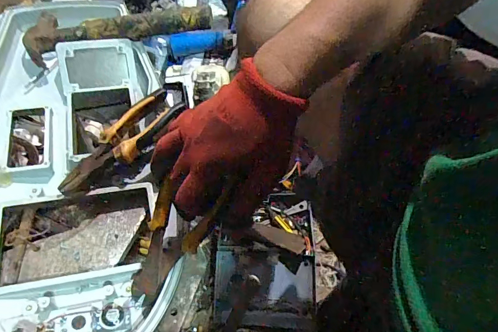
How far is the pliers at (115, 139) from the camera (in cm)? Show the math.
Opposite edges: (180, 83), (76, 196)
True size across the line of sight ≈ 20.2 cm
Size in pixels = sqrt((180 - 76)^2 + (196 - 83)^2) = 154 px
Focal length ≈ 350 px
Distance from the camera = focal length * true size / size in pixels = 350 * 20.2 / 154 = 45.9 cm
